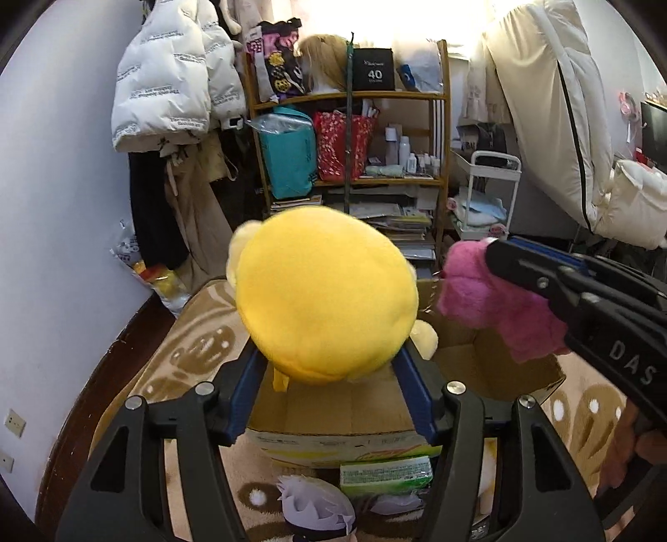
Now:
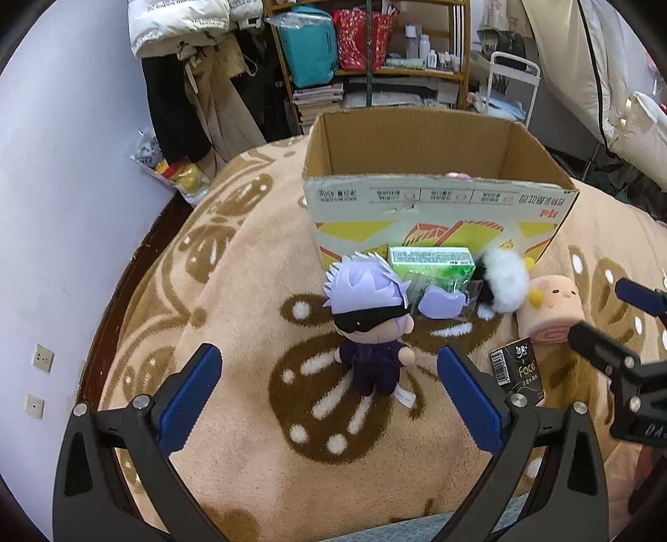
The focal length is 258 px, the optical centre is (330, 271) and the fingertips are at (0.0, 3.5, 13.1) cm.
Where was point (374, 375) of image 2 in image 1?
out of view
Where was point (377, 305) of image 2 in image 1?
[320, 528]
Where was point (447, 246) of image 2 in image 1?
[405, 458]
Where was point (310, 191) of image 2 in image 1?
[250, 434]
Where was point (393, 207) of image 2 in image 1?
[340, 447]
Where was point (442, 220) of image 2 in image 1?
[396, 447]
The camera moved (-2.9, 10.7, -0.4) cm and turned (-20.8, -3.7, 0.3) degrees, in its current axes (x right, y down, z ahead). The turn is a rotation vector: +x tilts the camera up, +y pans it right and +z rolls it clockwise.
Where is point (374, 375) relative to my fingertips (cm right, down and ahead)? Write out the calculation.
In image 1: out of view, so can't triangulate
Estimated depth: about 18.3 cm
Right of the camera: about 3.4 cm
Down from the camera: about 7.8 cm
From the fingertips = (right, down, depth) - fingertips = (3.4, 7.8, 18.3) - (0.0, 3.5, 13.1) = (3.4, 4.3, 5.2) cm
Between the fingers? no
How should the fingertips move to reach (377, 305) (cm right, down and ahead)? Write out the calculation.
In image 1: (320, 528)
Lens distortion: too large to triangulate
Estimated depth: about 17.2 cm
Right of the camera = (x - centre x) * depth / focal length = (377 - 330) * 17.2 / 258 = 3.1 cm
Down from the camera = (y - centre y) * depth / focal length = (305 - 271) * 17.2 / 258 = 2.3 cm
From the fingertips = (right, down, depth) - fingertips = (3.1, 2.3, 17.2) - (0.0, 3.5, 13.1) = (3.1, -1.2, 4.1) cm
Between the fingers? no
